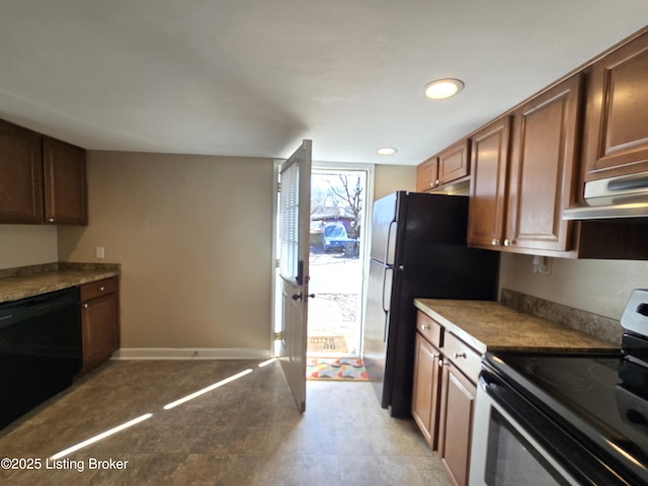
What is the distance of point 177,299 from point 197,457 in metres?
1.64

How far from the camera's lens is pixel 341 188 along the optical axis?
353 centimetres

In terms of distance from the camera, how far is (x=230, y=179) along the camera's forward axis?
9.52ft

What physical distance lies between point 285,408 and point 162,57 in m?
2.38

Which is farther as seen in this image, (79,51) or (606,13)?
(79,51)

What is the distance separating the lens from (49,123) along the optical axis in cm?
206

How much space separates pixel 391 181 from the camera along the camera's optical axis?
3016 millimetres

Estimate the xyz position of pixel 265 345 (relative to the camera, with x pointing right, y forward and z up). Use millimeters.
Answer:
(-643, 3006, -1135)

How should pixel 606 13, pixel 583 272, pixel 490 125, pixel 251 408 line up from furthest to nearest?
1. pixel 251 408
2. pixel 490 125
3. pixel 583 272
4. pixel 606 13

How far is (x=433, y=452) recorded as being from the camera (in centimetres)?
175

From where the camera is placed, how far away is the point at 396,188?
303cm

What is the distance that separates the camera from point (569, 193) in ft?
3.97

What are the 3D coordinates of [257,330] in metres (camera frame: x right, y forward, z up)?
(-0.73, 2.99, -0.96)

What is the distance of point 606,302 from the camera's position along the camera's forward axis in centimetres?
134

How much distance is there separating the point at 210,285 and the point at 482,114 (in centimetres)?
283

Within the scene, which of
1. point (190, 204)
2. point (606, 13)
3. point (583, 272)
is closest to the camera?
point (606, 13)

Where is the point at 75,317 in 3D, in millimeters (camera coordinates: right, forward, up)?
(-2130, 2332, -638)

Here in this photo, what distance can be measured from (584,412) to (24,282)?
3.43 metres

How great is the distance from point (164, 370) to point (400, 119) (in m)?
3.07

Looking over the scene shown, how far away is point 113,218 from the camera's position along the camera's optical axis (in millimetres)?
2844

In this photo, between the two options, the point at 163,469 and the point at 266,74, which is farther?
the point at 163,469

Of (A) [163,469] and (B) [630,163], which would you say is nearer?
(B) [630,163]

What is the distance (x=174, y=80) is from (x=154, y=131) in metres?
0.97
